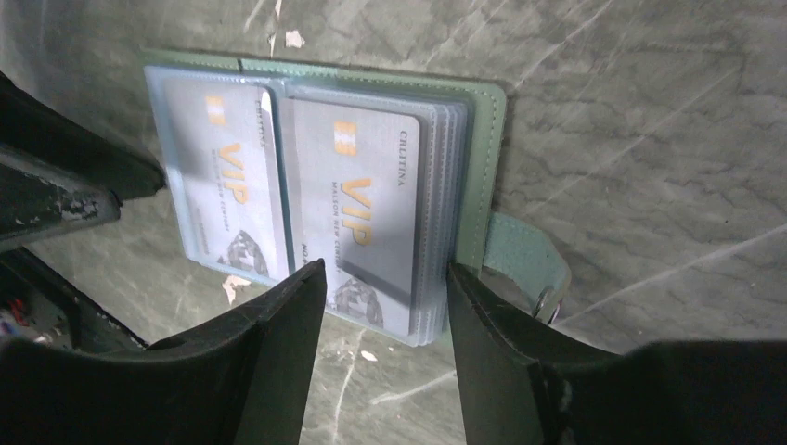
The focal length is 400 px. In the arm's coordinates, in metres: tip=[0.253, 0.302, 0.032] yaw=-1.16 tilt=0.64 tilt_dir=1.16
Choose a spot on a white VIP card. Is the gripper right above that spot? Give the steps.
White VIP card: at (351, 164)
Spot straight below the gripper: (385, 271)
Gap right in the picture ≈ -0.012 m
Gap up in the picture ≈ 0.040 m
Picture right, in the arm's axes = (cos(yaw), sin(yaw)) = (cos(-1.16), sin(-1.16)) = (0.399, -0.917)
Picture up, in the arm's axes = (-sin(yaw), cos(yaw)) = (0.917, 0.399)
Move = gap right * picture right + gap up * picture up = -0.012 * (0.399, -0.917) + 0.040 * (0.917, 0.399) = (0.032, 0.027) m
Target = tip + move = (0.253, 0.302) + (0.032, 0.027) = (0.285, 0.329) m
Length of the move = sqrt(0.032^2 + 0.027^2) = 0.042 m
Lined up (within 0.02 m)? 0.042 >= 0.02, so no
